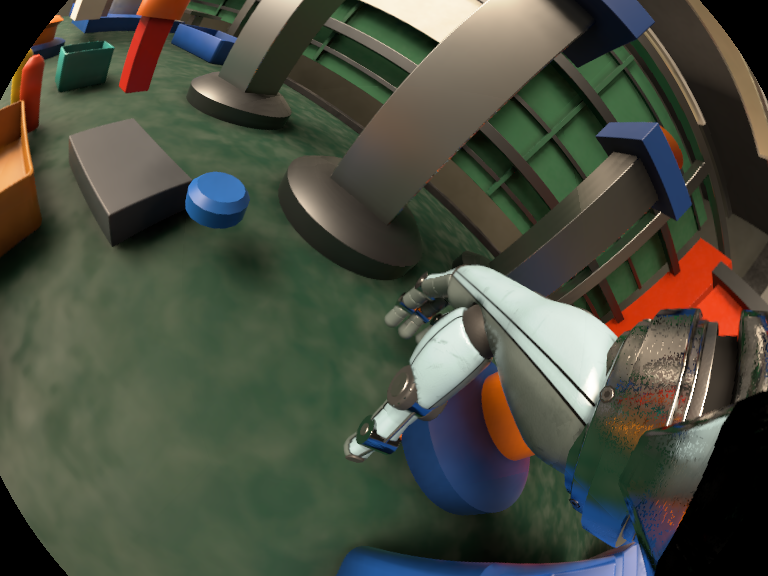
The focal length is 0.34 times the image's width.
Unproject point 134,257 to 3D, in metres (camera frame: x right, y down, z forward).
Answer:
(-0.198, -0.024, 0.135)

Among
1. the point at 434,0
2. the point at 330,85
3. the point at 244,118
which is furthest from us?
the point at 330,85

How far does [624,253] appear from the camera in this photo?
1.147m

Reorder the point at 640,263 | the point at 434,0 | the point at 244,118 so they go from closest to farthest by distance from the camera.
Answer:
the point at 244,118 → the point at 434,0 → the point at 640,263

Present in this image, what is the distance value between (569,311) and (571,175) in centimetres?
168.8

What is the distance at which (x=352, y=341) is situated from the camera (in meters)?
0.240

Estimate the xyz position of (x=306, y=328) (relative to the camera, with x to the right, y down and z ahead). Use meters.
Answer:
(-0.067, 0.035, 0.215)

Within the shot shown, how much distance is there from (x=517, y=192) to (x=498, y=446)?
1515mm

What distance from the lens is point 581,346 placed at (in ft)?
0.164

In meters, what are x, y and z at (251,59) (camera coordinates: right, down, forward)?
(-0.237, -0.408, 0.286)

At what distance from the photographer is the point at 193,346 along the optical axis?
0.141 m

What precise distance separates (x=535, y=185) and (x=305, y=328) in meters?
1.452

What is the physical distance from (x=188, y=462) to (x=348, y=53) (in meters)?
1.848

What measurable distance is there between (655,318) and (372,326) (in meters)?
0.248

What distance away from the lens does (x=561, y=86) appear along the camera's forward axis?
2.947ft

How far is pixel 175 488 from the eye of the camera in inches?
3.11

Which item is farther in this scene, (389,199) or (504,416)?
(389,199)

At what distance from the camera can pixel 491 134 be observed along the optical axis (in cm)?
110.8

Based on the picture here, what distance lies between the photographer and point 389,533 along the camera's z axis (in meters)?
0.135

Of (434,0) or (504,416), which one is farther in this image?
(434,0)

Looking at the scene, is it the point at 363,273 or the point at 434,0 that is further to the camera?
the point at 434,0

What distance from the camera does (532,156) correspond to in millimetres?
1193

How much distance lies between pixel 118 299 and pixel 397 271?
0.301 meters
